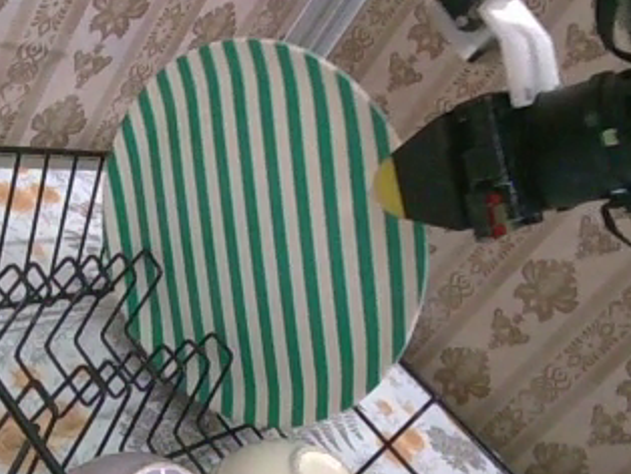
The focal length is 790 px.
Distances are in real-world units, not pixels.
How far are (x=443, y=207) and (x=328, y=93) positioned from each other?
102 mm

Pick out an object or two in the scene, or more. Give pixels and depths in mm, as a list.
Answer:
- green-white striped plate [264, 238]: 500 mm

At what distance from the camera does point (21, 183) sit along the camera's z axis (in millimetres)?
688

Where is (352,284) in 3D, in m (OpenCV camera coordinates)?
(0.022, 0.029, 0.473)

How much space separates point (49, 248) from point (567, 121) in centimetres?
44.1

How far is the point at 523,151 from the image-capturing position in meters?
0.37

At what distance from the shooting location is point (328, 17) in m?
0.93

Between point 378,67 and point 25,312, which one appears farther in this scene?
point 378,67

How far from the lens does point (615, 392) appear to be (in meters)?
0.81

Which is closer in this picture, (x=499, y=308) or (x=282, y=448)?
(x=282, y=448)

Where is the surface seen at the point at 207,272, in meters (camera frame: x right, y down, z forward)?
(-0.074, 0.024, 0.529)

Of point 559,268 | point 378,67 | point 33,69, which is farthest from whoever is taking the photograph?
point 378,67

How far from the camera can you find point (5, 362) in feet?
1.67

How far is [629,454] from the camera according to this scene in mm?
805

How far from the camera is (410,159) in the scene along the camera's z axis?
411 mm

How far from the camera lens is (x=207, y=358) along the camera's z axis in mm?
538

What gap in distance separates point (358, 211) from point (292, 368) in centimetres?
11.6

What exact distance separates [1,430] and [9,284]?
14.4cm
